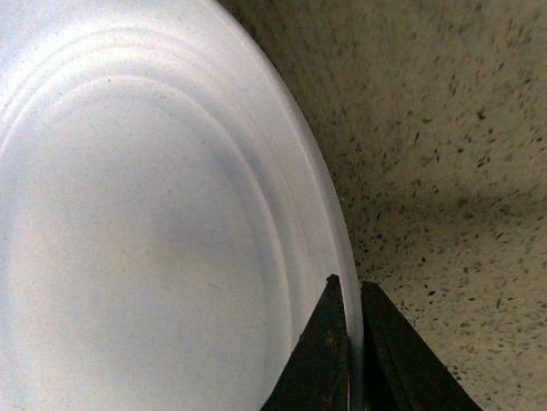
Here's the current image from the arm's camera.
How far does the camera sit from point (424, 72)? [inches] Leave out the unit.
6.6
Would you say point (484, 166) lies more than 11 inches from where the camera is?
No
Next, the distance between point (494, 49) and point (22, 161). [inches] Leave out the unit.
7.4
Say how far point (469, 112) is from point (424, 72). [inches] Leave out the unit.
0.9
